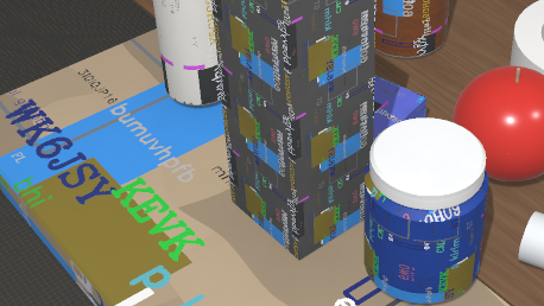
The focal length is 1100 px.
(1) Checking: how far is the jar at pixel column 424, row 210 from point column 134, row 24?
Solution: Around 1686 mm, point to point.
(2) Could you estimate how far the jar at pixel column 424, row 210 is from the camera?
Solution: Close to 623 mm.
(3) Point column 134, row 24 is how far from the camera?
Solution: Roughly 2243 mm.
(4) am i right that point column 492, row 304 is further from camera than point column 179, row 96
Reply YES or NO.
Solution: NO.
